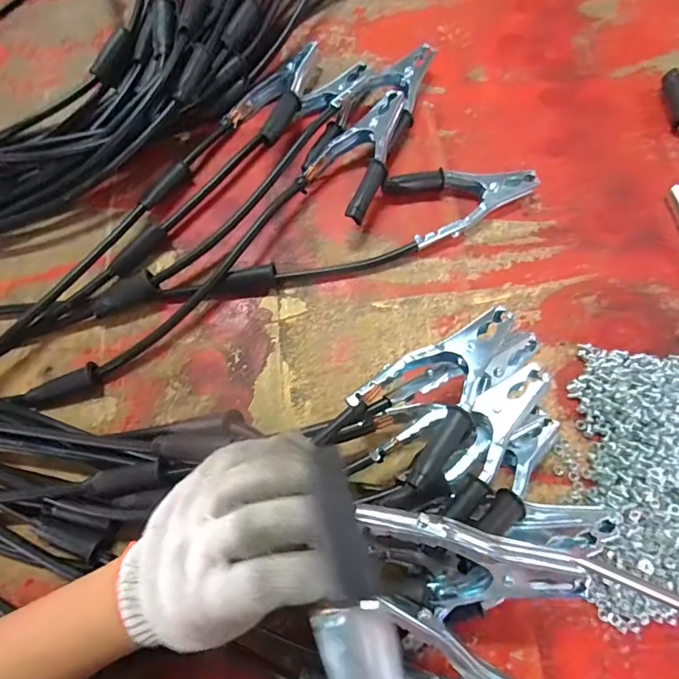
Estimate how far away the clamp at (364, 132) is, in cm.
44.8
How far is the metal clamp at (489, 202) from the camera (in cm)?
43.8
